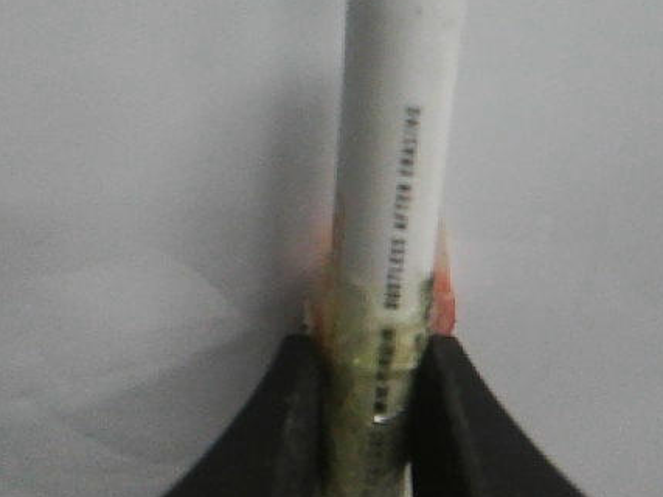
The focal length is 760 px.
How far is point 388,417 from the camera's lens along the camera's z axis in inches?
4.27

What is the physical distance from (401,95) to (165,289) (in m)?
0.06

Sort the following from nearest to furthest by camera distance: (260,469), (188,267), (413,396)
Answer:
(260,469) → (413,396) → (188,267)

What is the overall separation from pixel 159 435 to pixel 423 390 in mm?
63

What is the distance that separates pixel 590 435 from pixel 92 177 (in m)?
0.12

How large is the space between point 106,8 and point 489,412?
7.5 cm

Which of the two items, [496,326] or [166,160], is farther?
[496,326]

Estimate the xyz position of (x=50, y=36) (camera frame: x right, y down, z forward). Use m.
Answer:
(-0.039, -0.030, 0.108)

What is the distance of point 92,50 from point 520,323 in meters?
0.09

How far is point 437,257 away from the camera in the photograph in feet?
0.45

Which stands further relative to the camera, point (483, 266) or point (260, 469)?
point (483, 266)

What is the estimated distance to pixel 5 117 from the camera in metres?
0.11

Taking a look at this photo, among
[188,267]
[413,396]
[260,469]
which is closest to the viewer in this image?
[260,469]

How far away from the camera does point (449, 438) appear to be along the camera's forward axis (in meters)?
0.09

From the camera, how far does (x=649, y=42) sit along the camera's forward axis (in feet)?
0.43

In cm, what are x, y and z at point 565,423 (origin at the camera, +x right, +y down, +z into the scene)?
(5.0, 3.7, 16.5)

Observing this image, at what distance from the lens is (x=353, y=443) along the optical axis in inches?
4.31

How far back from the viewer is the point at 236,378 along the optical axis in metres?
0.14

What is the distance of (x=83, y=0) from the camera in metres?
0.11

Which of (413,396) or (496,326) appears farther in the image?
(496,326)

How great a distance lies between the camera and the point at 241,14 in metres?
0.11

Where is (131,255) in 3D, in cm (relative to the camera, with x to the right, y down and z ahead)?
(-3.2, 0.1, 12.7)

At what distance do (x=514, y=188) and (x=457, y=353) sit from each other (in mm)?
42
